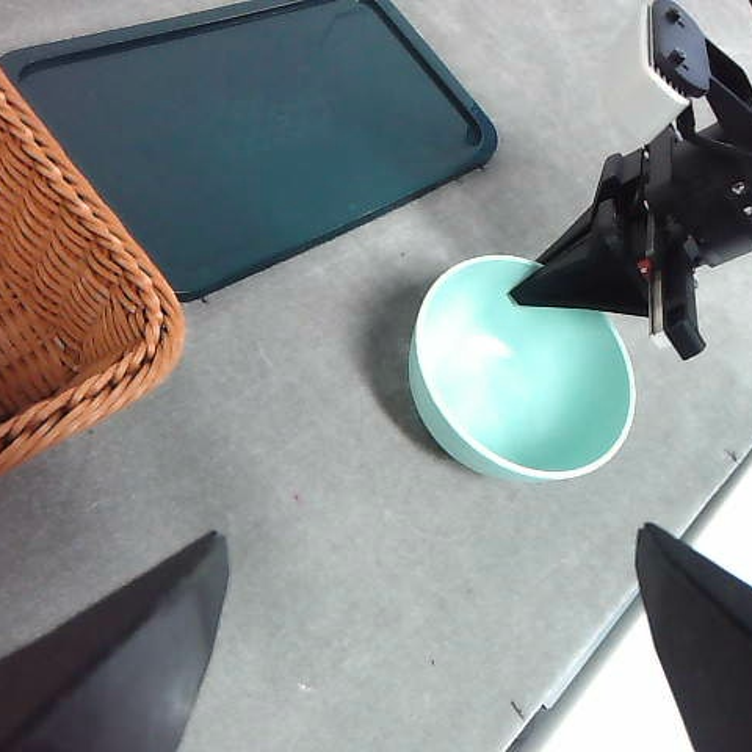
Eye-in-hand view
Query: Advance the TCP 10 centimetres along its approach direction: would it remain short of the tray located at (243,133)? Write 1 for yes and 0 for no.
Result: 1
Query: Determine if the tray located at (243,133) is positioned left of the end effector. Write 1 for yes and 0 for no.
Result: 1
